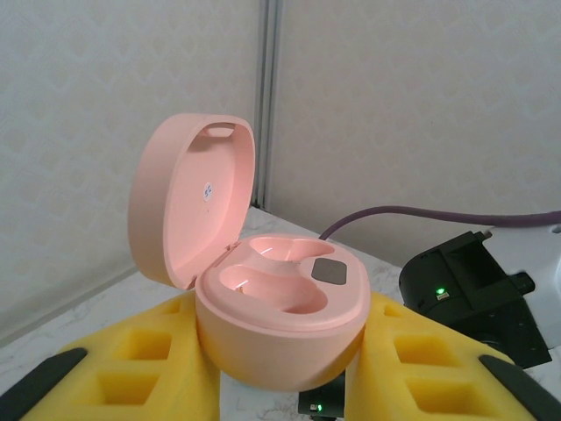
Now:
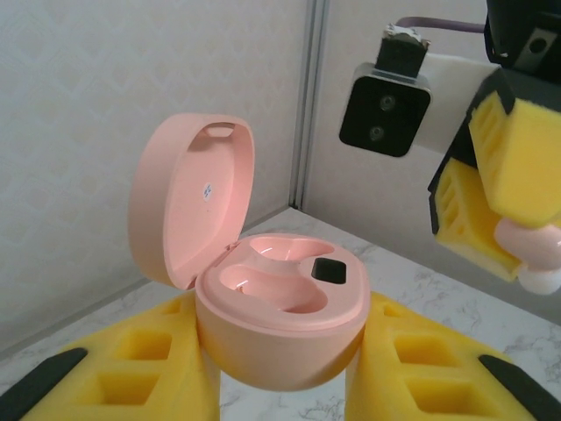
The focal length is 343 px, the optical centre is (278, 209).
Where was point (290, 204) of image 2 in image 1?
[252, 204]
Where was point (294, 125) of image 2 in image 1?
[253, 125]
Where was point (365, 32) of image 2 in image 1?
[318, 31]
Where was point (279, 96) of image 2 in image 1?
[235, 96]
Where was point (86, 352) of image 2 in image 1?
on the gripper
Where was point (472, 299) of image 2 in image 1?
hidden
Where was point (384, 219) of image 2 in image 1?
[344, 216]
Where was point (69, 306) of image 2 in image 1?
[14, 321]
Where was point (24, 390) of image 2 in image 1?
on the gripper
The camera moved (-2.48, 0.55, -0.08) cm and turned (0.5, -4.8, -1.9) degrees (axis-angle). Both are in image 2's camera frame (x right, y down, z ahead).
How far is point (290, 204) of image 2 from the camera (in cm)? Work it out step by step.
Match in image 1: (252, 204)
Lens distortion: small
Corrected for the turn = (252, 204) rotated by (-0.5, 4.8, 1.9) degrees = (281, 207)
Disparity in x = 281 - 290 = -9 px, too small to triangulate
Estimated depth ≈ 91.8 cm
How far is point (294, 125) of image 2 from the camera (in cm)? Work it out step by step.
Match in image 1: (253, 125)
Lens distortion: small
Corrected for the turn = (253, 125) rotated by (-0.5, 4.8, 1.9) degrees = (285, 128)
Disparity in x = 285 - 294 = -9 px, too small to triangulate
Estimated depth ≈ 81.6 cm
